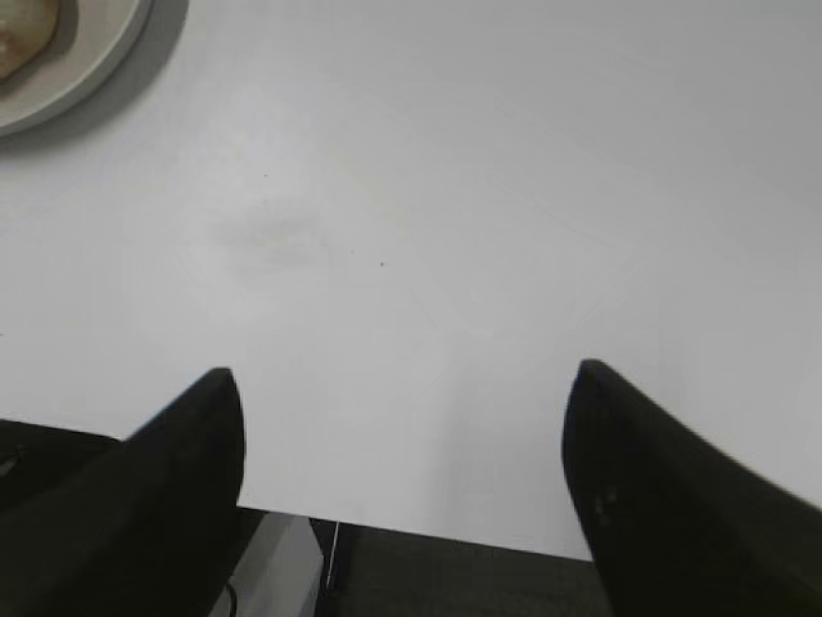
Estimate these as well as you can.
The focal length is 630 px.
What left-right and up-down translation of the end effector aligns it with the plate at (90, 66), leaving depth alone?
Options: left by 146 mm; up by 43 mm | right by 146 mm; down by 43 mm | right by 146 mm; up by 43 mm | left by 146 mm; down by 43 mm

left by 146 mm; up by 43 mm

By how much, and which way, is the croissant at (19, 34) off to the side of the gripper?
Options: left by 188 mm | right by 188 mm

left by 188 mm

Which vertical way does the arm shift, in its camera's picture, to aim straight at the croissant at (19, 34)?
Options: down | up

up

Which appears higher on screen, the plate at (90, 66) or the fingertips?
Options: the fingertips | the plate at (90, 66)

the plate at (90, 66)

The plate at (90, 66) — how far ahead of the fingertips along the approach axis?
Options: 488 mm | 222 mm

222 mm

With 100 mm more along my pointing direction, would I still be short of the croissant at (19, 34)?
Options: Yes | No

Yes

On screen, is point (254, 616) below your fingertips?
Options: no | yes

yes

